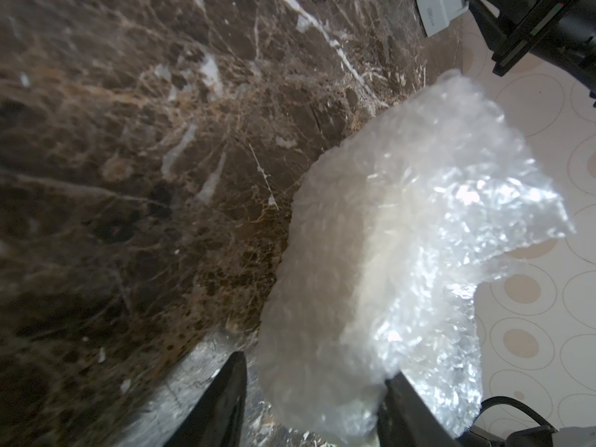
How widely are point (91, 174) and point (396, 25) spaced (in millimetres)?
285

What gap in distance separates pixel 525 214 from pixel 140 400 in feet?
0.461

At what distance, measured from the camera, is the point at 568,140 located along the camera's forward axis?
1.405 ft

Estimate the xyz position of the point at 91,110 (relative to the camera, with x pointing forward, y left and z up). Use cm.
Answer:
(8.0, 6.4, 3.3)

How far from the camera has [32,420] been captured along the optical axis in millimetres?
73

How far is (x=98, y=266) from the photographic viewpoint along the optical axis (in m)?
0.082

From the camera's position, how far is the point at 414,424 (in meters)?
0.061

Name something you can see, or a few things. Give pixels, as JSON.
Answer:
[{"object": "cream-white bowl", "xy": [363, 267]}]

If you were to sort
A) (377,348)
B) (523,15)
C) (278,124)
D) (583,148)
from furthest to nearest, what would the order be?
(583,148)
(523,15)
(278,124)
(377,348)

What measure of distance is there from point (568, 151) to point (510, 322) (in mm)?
330

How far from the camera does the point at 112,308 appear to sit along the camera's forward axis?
0.279 ft

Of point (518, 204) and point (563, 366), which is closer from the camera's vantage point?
point (518, 204)

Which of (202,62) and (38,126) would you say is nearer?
(38,126)

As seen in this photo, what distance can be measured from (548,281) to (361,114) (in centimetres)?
54.7

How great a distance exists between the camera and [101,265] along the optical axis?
83 mm

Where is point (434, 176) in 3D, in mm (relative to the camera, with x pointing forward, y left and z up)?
(71, -40, 13)

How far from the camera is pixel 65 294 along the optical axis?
0.077m

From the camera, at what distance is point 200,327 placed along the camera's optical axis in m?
0.107
